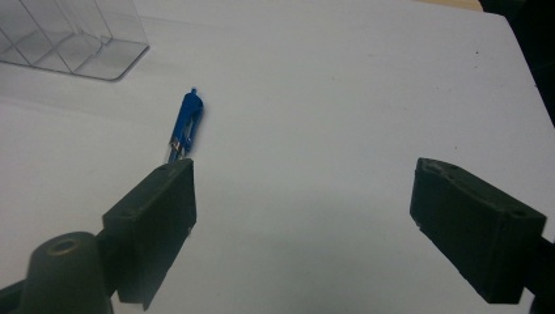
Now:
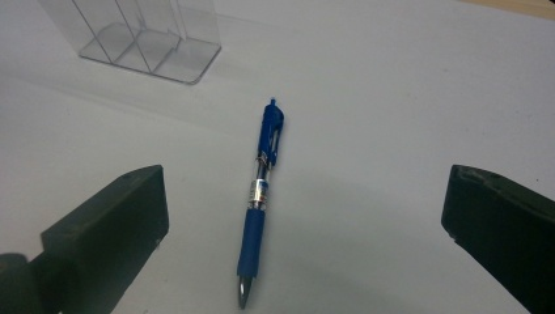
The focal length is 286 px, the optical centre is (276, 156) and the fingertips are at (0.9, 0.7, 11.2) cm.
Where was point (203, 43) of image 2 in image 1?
[130, 44]
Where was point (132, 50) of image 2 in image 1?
[53, 53]
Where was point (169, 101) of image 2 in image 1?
[88, 98]
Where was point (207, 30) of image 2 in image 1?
[135, 32]
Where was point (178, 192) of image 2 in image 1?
[84, 185]
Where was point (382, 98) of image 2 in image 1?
[308, 84]
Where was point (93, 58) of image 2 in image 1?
[10, 61]
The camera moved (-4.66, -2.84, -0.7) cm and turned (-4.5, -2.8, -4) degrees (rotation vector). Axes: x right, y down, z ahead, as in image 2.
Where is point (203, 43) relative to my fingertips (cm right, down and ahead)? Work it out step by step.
In image 1: (130, 44)
Lens distortion: small
With the camera's turn undone = (130, 44) rotated by (4.5, 2.8, 4) degrees = (151, 10)
Parallax in x = 151 - 203 = -52 px
Pixels from centre = 151 - 276 = -125 px
Depth = (focal length · move right - pixels from centre · move ahead) / parallax = (286 · (-4.66) - (-125) · (-0.7)) / (-52) = (-1332.76 - 87.5) / (-52) = -1420.26 / (-52) = 27.3 cm
Right of the camera = (x - centre x) · depth / focal length = (203 - 276) · 27.3 / 286 = -7.0 cm
Down from the camera = (y - centre y) · depth / focal length = (43 - 156) · 27.3 / 286 = -10.8 cm
From the fingertips = (right, down, depth) - fingertips = (-7.0, -10.8, 27.3) - (0.9, 0.7, 11.2) = (-7.9, -11.5, 16.1) cm
If I closed now, would that point be between the fingertips? no
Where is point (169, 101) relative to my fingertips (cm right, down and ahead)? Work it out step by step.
In image 1: (88, 98)
Lens distortion: small
With the camera's turn undone = (88, 98) rotated by (4.5, 2.8, 4) degrees = (109, 64)
Parallax in x = 109 - 169 = -60 px
Pixels from centre = 109 - 276 = -167 px
Depth = (focal length · move right - pixels from centre · move ahead) / parallax = (286 · (-4.66) - (-167) · (-0.7)) / (-60) = (-1332.76 - 116.9) / (-60) = -1449.66 / (-60) = 24.2 cm
Right of the camera ≈ -9.2 cm
Down from the camera ≈ -4.7 cm
From the fingertips = (right, down, depth) - fingertips = (-9.2, -4.7, 24.2) - (0.9, 0.7, 11.2) = (-10.1, -5.4, 13.0) cm
If I closed now, would that point be between the fingertips? no
